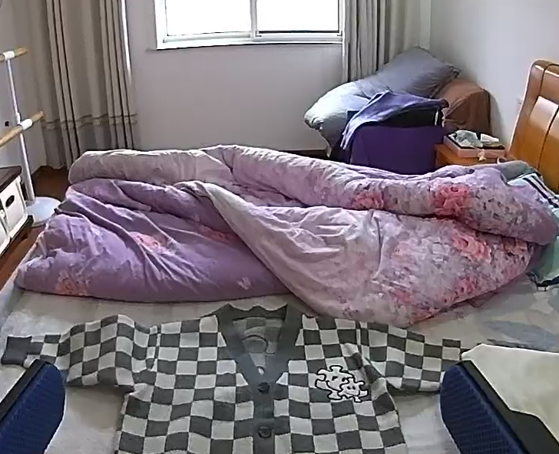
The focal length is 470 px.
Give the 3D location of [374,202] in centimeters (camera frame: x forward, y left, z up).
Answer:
(148.3, -30.3, 8.0)

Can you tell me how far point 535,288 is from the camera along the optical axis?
1323 millimetres

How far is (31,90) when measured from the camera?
3.231m

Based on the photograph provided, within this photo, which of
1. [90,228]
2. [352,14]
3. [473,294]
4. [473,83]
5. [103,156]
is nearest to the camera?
[473,294]

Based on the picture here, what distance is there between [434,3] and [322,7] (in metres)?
0.884

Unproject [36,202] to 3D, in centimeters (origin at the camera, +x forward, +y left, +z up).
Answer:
(288.9, 164.0, 16.8)

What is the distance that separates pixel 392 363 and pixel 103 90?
3.106 metres

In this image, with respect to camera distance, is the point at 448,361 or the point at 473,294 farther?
the point at 473,294

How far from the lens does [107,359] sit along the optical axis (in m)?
0.993

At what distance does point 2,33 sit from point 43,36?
33.7cm

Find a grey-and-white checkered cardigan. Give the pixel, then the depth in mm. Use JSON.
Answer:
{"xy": [262, 429], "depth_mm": 886}

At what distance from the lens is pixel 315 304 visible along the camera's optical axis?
1241 millimetres

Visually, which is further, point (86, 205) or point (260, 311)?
point (86, 205)

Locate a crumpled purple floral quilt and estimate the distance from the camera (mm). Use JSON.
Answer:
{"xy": [291, 230], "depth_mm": 1351}

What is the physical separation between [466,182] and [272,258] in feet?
2.051

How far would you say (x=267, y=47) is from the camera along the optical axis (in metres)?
3.400

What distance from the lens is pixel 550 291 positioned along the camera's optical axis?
1299 millimetres

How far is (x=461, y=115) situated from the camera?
266.6 cm

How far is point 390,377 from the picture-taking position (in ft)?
3.355
